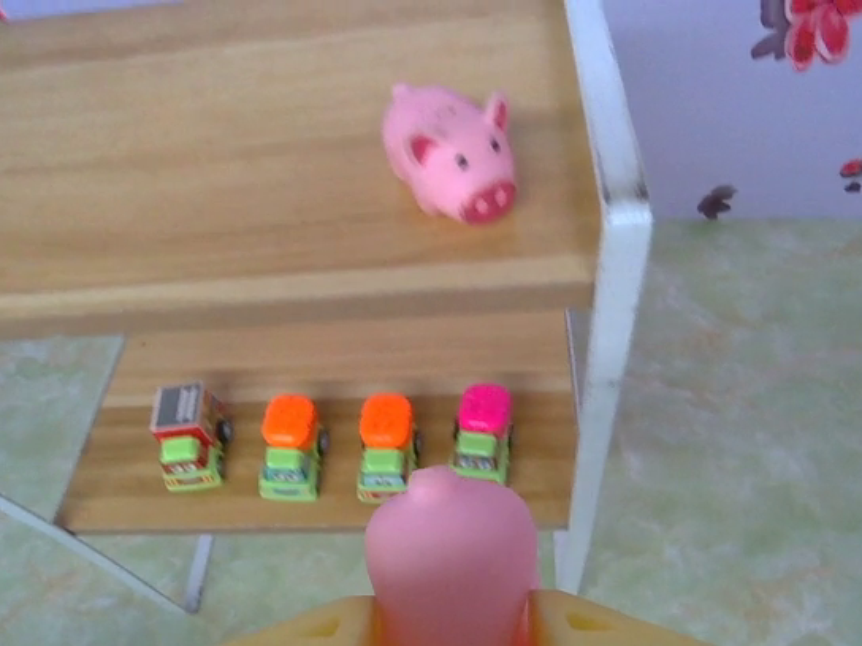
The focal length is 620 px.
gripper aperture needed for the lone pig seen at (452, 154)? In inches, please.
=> The lone pig seen at (452, 154): about 1.5 in.
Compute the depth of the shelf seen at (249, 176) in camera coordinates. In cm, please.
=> The camera is 20.9 cm from the shelf seen at (249, 176).
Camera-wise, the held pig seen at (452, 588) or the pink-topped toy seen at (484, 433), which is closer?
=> The held pig, it seems.
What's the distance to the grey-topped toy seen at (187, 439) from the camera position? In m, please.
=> Somewhere near 0.324 m.
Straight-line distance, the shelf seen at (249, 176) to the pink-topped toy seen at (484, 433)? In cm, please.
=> approx 16.1 cm
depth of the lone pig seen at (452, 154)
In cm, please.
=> Roughly 16.8 cm.
